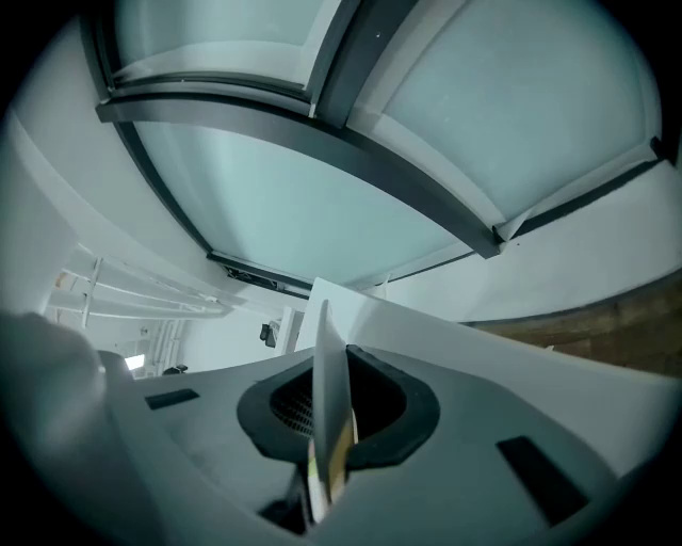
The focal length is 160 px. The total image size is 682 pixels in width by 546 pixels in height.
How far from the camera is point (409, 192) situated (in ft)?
1.24

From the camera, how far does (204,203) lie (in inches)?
27.94

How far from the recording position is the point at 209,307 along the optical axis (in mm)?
2124

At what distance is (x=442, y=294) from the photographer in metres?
0.72

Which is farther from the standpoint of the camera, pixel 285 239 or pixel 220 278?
pixel 220 278

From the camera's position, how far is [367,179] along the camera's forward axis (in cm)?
36.3

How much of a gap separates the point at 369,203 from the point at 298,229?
0.43 meters

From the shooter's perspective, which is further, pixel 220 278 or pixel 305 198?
pixel 220 278

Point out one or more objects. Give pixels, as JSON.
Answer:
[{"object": "plate", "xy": [324, 368]}]

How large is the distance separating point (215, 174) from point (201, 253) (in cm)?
118.7

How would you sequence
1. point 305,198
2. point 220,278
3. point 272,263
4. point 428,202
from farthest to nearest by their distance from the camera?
point 220,278 > point 272,263 > point 305,198 > point 428,202

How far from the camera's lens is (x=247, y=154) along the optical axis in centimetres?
41.4

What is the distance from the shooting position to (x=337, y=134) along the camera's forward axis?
0.28 meters

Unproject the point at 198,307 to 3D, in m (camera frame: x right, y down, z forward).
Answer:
(-2.098, 0.558, 1.853)

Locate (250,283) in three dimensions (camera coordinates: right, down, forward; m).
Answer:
(-1.459, 0.219, 2.353)

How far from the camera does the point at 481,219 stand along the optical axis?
46.5 cm

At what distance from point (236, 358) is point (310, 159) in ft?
11.47

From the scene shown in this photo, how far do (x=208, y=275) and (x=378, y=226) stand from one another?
193.5cm
